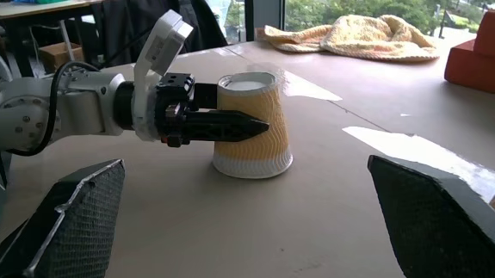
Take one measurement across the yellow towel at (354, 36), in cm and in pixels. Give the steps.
Real size ≈ 31.0 cm
Opposite edges: (263, 32), (434, 40)
Apparent size = √((434 − 263)² + (40 − 32)²) = 171 px
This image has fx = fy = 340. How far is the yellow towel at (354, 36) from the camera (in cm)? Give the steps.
Depth = focal length × real size / apparent size = 340 × 31.0 / 171 = 61.6 cm
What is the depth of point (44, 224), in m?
0.064
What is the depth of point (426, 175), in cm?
7.5
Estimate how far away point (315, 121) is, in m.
0.395
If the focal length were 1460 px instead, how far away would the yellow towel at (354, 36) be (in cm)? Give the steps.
Depth = focal length × real size / apparent size = 1460 × 31.0 / 171 = 264.7 cm
